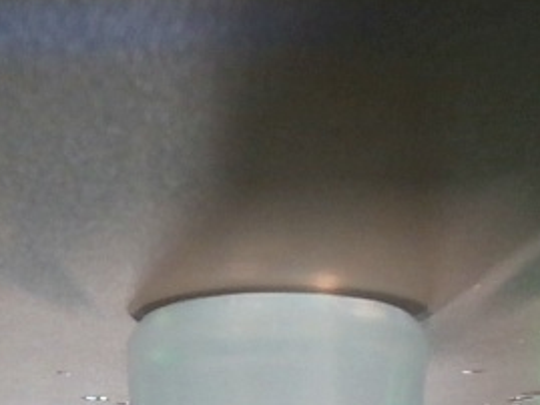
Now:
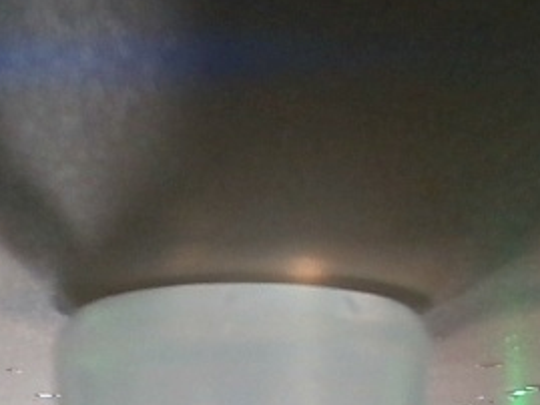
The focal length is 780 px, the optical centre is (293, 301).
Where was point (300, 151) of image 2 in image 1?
[240, 209]
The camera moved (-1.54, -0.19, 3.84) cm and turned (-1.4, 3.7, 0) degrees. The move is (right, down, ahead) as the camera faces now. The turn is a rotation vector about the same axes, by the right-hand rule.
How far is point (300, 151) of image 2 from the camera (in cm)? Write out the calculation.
Match in image 1: (240, 209)
Lens distortion: small
Without the rotation = (240, 209) rotated by (1.4, -3.7, 0) degrees = (189, 189)
Shift in x = 189 - 300 = -111 px
Pixels from centre = 189 - 293 = -104 px
Depth = (focal length · move right - pixels from centre · move ahead) / shift = (780 · (-1.54) - (-104) · 3.84) / (-111) = (-1201.2 - (-399.36)) / (-111) = -801.84 / (-111) = 7.2 cm
